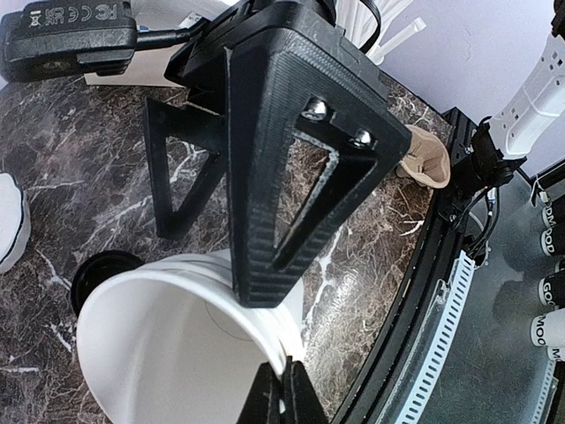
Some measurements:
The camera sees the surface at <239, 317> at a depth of 0.086 m.
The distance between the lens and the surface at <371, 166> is 0.096 m.
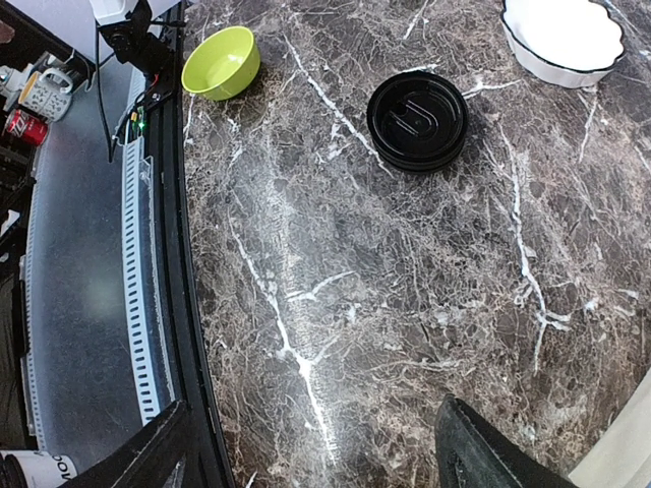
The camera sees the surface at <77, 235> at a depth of 0.501 m.
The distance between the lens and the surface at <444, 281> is 0.285 m.
